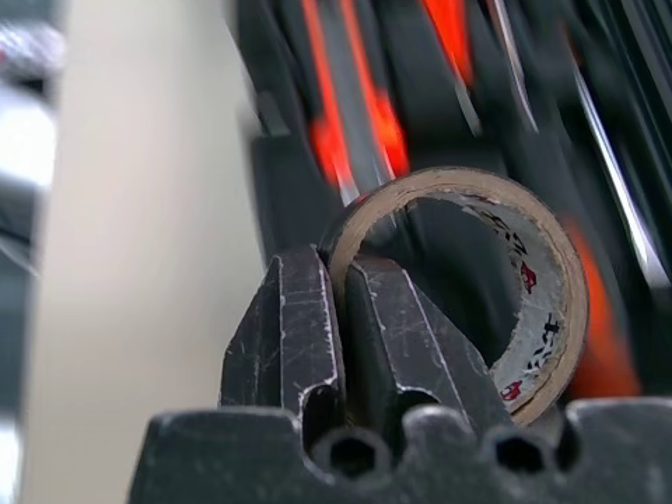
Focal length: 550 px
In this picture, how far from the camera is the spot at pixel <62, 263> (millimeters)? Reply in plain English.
Looking through the camera, the spot at pixel <62, 263> is about 182 millimeters away.
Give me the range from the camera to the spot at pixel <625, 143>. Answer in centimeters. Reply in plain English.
The distance from the camera to the spot at pixel <625, 143> is 19.1 centimeters.
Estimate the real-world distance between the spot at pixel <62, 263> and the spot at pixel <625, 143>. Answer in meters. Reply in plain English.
Going straight from the spot at pixel <62, 263> to the spot at pixel <625, 143> covers 0.195 meters.
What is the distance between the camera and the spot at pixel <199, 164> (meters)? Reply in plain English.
The spot at pixel <199, 164> appears at a camera distance of 0.198 meters.
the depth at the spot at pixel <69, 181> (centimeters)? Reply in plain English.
The range from the camera to the spot at pixel <69, 181> is 19.2 centimeters.
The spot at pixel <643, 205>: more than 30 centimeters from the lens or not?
no
